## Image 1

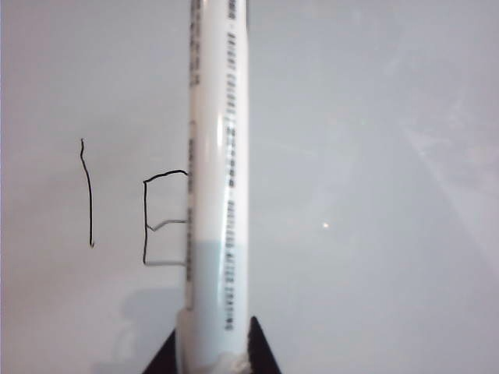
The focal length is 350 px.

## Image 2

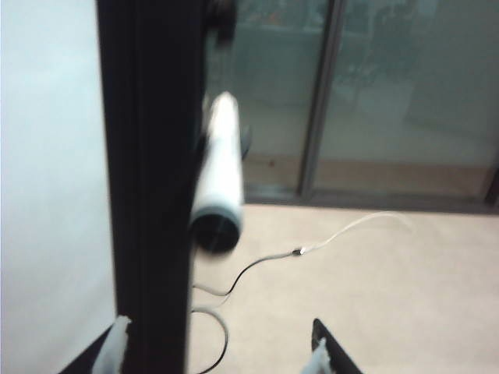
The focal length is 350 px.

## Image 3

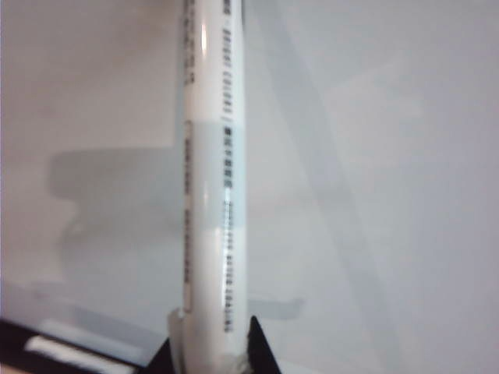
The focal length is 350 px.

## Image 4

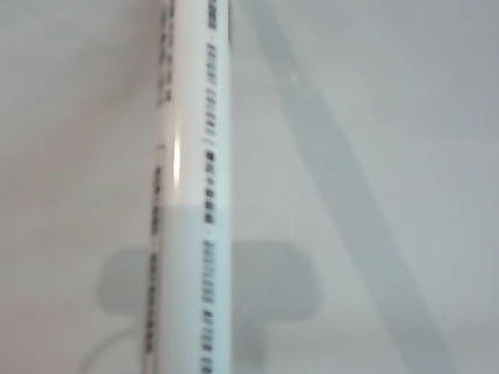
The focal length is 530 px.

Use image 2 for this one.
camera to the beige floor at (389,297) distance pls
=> Approximately 1.379m.
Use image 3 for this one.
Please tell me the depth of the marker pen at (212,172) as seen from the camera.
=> Approximately 0.090m.
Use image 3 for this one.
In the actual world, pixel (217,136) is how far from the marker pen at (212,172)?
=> Approximately 0.009m.
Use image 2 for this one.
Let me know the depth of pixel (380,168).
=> Approximately 1.814m.
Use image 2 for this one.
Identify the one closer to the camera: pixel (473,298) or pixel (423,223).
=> Pixel (473,298).
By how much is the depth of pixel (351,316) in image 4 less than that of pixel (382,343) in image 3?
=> 0.078m.
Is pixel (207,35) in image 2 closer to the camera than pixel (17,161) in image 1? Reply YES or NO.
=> YES.
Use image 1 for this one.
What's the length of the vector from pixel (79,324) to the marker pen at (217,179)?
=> Approximately 0.462m.
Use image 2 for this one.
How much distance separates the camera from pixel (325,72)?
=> Approximately 1.554m.
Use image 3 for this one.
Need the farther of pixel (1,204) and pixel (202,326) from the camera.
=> Pixel (1,204).
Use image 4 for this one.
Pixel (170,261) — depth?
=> Approximately 0.093m.
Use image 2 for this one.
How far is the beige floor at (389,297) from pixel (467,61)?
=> Approximately 1.090m.
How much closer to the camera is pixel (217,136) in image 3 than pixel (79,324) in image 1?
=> 0.362m.
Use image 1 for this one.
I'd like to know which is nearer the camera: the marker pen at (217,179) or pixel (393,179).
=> The marker pen at (217,179).
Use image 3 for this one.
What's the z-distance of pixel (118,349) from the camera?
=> Approximately 0.331m.
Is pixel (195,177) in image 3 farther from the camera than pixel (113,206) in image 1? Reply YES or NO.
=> NO.
